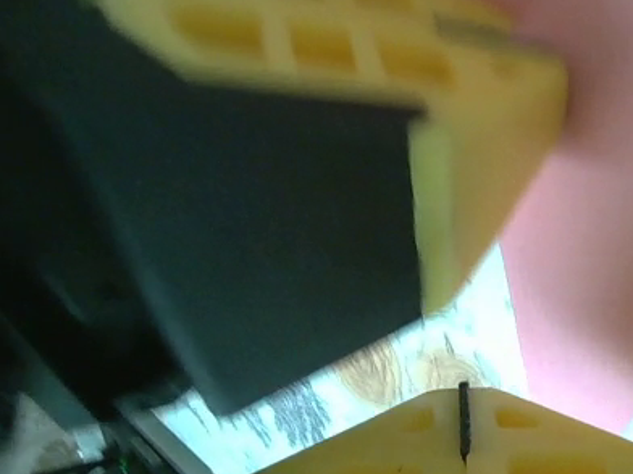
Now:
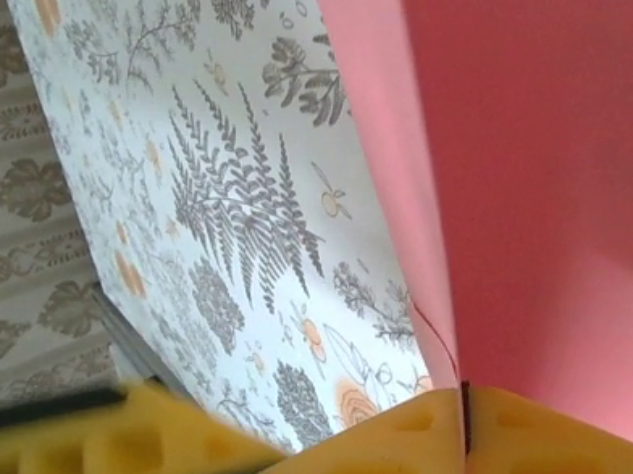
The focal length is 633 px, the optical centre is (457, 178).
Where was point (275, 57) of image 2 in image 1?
out of view
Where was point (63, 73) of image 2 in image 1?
hidden
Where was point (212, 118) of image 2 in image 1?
out of view
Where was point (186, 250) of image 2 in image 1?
hidden
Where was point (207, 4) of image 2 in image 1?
out of view
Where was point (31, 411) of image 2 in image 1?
moved
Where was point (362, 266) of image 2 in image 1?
hidden
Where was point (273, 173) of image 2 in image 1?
hidden
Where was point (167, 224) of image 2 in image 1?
hidden
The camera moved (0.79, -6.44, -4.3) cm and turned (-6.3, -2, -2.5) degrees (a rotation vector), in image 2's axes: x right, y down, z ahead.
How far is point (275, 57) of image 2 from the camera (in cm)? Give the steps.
Match in image 1: out of view, so can't triangulate
Estimated depth ~ 18.9 cm
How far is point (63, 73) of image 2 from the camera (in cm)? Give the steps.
Match in image 1: hidden, so can't triangulate
Estimated depth ~ 44.1 cm
